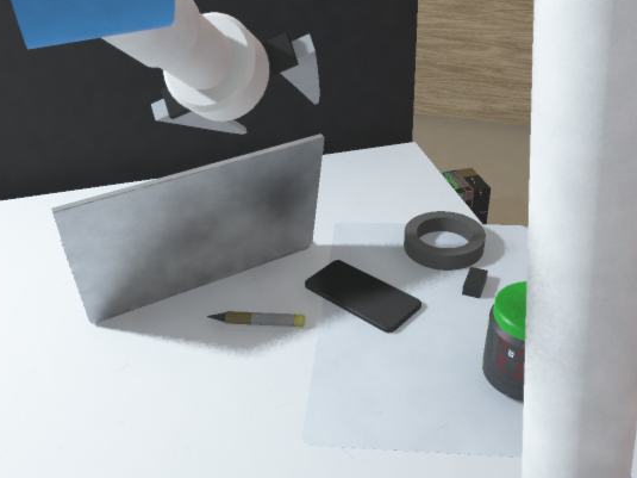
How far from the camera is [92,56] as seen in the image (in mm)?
981

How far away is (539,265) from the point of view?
23.4 cm

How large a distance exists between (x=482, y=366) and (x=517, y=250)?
0.788 feet

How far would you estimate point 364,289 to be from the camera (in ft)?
2.56

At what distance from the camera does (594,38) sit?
18.7 cm

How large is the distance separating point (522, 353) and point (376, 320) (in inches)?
7.45

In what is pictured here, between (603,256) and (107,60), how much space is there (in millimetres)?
934

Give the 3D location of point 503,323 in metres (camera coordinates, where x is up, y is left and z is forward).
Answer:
(-0.082, -0.179, 0.598)

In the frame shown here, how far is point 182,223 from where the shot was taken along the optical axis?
2.344 feet

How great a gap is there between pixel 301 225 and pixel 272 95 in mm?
347

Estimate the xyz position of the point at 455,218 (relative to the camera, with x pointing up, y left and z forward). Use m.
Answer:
(0.028, -0.194, 0.875)

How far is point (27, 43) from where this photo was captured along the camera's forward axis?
0.885 ft

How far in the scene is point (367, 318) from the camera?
28.98 inches

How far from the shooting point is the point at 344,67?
108.0 cm

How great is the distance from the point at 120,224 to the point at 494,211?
83.70 inches

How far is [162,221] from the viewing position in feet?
2.28

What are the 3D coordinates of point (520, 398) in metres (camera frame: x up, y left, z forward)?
(-0.161, -0.205, 0.623)
